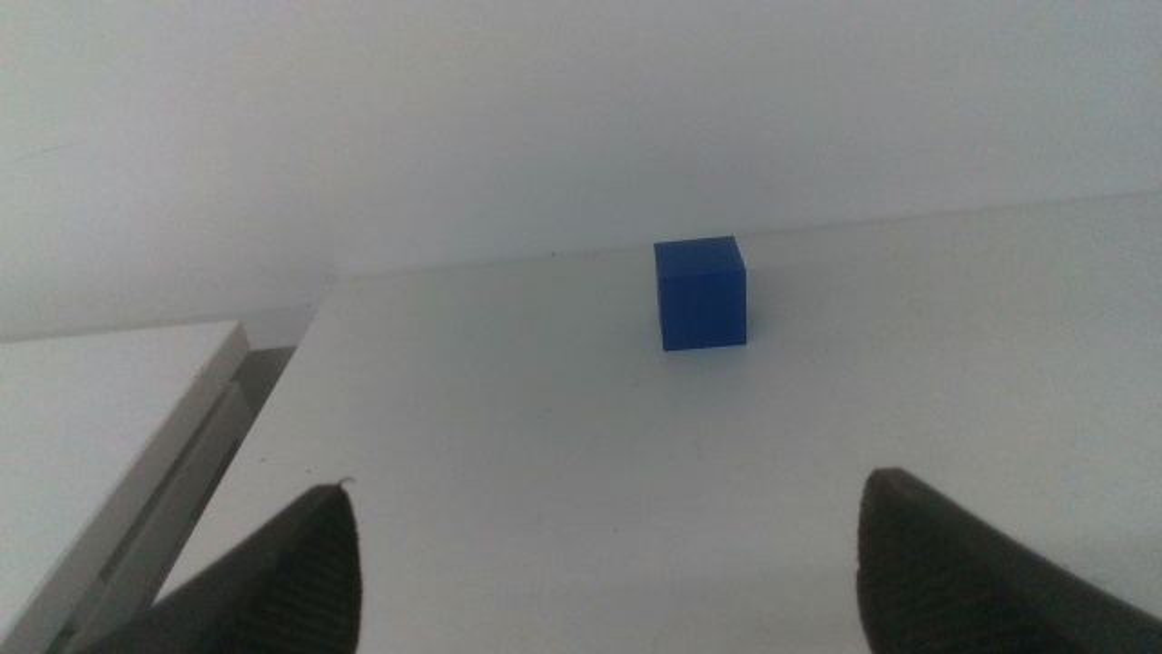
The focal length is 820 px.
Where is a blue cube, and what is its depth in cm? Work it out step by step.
Location: (699, 264)
Opposite edges: (698, 240), (706, 347)
Apparent size = sqrt((706 - 698)^2 + (347 - 240)^2) = 107 px
Actual size ≈ 6.7 cm
Depth = focal length * actual size / apparent size = 820 * 6.7 / 107 = 51.3 cm
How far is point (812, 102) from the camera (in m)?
0.597
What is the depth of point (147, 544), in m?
0.477
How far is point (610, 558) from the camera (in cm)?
37.2
